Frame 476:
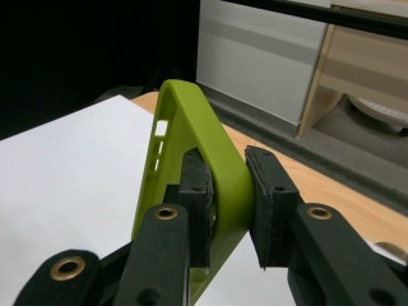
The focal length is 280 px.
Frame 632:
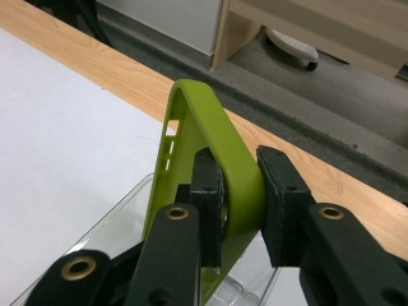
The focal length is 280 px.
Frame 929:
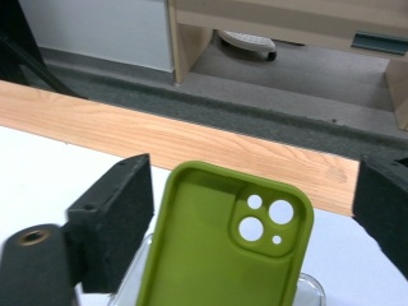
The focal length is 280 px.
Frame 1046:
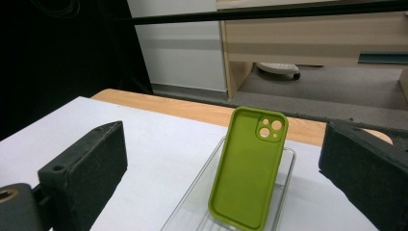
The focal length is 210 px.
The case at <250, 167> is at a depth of 0.27m.
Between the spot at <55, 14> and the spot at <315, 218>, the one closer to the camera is the spot at <315, 218>.
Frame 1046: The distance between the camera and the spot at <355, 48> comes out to 1.13m.
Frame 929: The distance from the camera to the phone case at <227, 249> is 0.15m.
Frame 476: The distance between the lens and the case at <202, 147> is 0.10m.
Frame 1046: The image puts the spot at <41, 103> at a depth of 1.21m.
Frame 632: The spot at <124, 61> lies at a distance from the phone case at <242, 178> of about 0.39m.
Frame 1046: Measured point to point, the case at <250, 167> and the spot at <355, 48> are 1.22m apart.
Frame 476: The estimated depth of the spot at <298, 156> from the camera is 1.48m.
